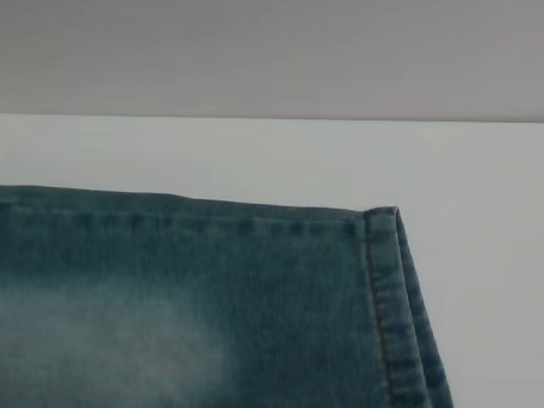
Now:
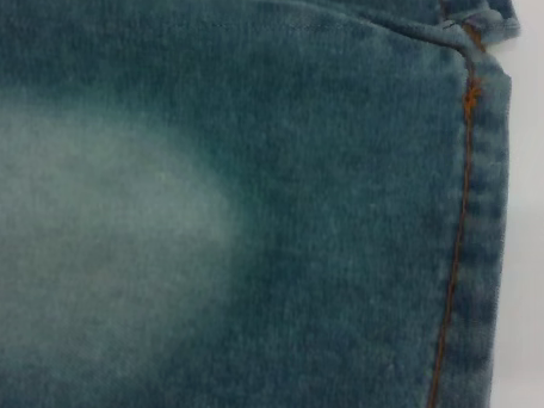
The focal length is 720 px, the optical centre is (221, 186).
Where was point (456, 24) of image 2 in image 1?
out of view
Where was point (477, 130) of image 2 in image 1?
out of view
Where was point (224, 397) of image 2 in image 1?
out of view
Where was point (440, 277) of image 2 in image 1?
out of view
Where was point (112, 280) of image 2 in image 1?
out of view
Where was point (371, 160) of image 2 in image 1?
out of view
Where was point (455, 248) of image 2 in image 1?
out of view
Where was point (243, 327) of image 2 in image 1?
out of view
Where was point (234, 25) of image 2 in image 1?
out of view
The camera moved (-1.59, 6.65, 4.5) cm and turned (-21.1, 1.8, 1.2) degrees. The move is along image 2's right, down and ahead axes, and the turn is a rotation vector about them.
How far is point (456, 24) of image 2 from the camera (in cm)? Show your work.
Match in image 1: out of view, so can't triangulate
Estimated depth ≈ 24.9 cm
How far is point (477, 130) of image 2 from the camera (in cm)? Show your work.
Match in image 1: out of view, so can't triangulate
Estimated depth ≈ 23.8 cm
